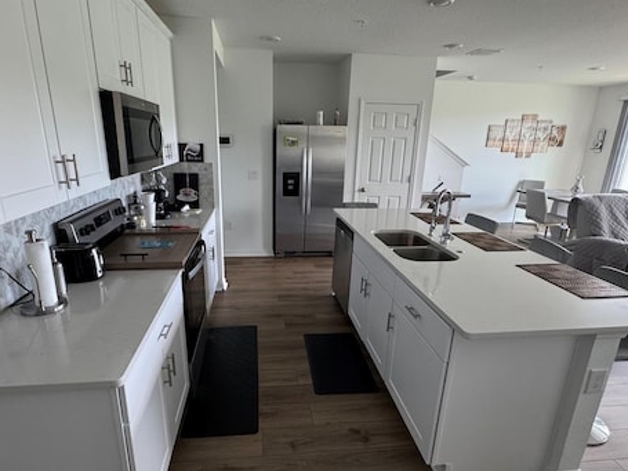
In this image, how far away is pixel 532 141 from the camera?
6.79 meters

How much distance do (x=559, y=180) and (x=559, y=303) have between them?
22.5ft

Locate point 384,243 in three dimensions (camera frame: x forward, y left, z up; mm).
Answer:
(2539, -502, -61)

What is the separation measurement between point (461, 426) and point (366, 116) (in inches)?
152

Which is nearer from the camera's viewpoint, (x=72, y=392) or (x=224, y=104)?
(x=72, y=392)

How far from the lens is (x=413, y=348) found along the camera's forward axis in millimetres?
1760

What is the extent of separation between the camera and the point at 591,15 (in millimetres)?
2945

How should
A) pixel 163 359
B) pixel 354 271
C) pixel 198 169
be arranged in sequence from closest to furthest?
pixel 163 359 < pixel 354 271 < pixel 198 169

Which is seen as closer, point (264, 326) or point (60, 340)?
point (60, 340)

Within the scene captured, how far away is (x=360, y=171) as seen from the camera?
190 inches

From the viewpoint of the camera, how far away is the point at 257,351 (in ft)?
8.52

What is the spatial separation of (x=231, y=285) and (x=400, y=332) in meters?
2.32

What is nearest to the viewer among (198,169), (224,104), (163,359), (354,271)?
(163,359)

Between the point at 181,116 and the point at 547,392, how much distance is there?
3.38 m

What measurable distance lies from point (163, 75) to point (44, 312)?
2228mm

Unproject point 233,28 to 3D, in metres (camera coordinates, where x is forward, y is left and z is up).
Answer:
(3.32, 0.79, 2.00)

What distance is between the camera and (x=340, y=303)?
3288mm

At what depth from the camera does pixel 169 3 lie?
2710mm

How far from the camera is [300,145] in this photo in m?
4.36

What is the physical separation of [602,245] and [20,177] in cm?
440

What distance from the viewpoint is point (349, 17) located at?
9.88 feet

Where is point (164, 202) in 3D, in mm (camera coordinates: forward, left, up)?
(3245, 1446, 319)

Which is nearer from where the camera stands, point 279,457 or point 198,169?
point 279,457
